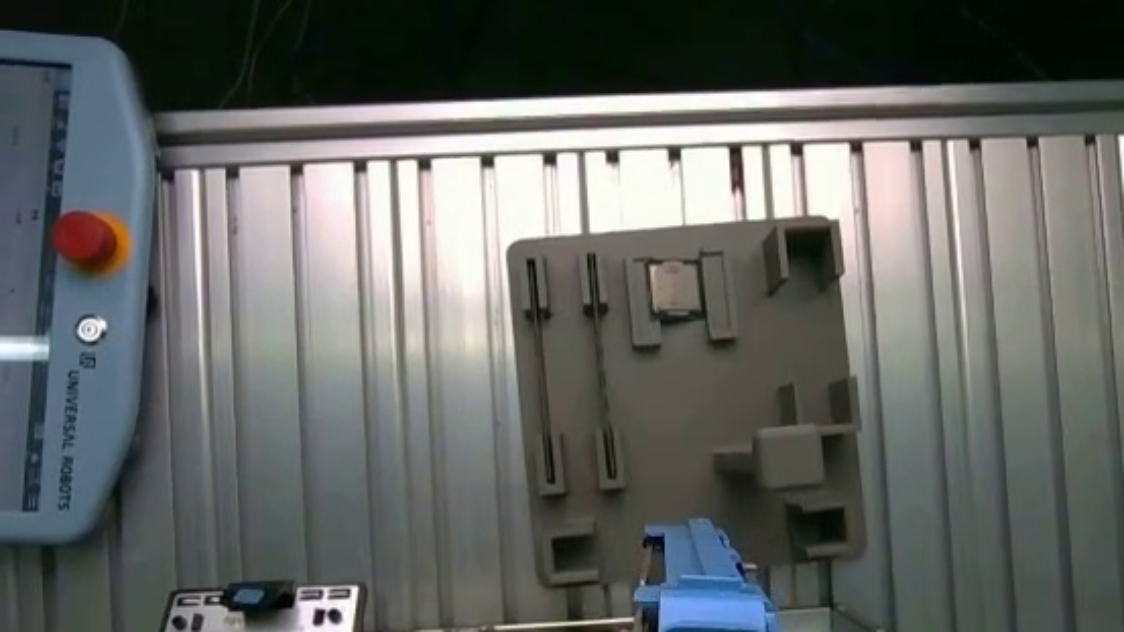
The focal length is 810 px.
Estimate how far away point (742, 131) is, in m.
0.514
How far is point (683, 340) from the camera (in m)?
0.499
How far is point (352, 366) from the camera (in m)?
0.497
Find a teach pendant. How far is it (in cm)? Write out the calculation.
Pixel: (59, 279)
Opposite edges: (77, 37), (77, 541)
Apparent size = 541 - 37 = 504 px
Physical size: about 29.3 cm
Depth = focal length * physical size / apparent size = 810 * 29.3 / 504 = 47.1 cm
